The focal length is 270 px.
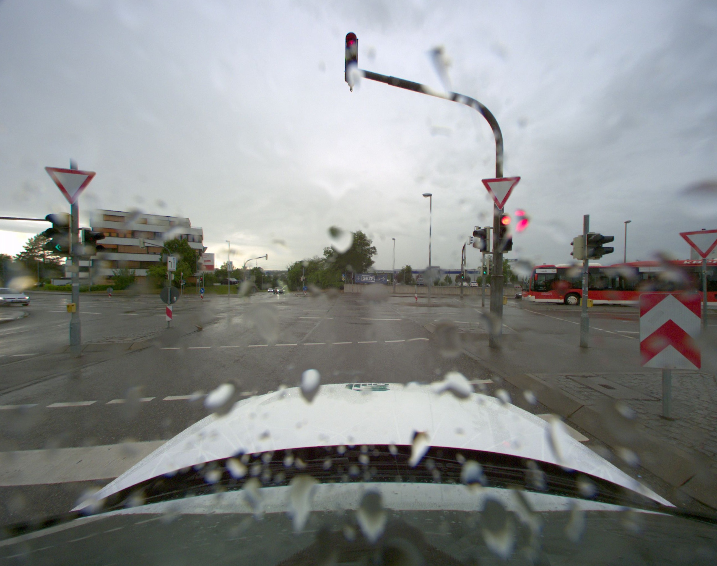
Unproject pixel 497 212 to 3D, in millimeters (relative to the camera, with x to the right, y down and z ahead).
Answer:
(3138, -1597, 6296)

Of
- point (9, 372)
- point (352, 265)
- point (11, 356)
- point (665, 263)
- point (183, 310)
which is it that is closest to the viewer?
point (9, 372)

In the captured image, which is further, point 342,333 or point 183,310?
point 183,310

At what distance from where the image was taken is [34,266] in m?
74.3

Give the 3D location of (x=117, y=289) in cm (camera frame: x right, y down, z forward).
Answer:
(-4634, 156, 5046)

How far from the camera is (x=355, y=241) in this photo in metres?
47.3

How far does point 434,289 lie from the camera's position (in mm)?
35254

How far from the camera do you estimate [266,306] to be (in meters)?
20.0

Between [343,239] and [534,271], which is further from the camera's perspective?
[343,239]

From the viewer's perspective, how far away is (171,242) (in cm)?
5380

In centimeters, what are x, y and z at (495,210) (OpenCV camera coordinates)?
(310, -165, 632)

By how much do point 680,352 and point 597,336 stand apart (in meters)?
5.77

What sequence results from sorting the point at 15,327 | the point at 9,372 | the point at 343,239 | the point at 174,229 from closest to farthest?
the point at 9,372 → the point at 15,327 → the point at 343,239 → the point at 174,229

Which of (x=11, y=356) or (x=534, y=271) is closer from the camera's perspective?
(x=11, y=356)

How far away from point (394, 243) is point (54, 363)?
36.3 metres

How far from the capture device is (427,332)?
7.99m

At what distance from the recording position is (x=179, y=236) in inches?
2379

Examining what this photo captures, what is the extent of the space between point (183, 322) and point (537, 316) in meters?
15.1

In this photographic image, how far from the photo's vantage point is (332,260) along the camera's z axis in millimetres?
60944

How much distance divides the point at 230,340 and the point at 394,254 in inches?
1312

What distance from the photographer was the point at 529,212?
608 cm

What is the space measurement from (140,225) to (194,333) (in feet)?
212

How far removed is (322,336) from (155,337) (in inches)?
218
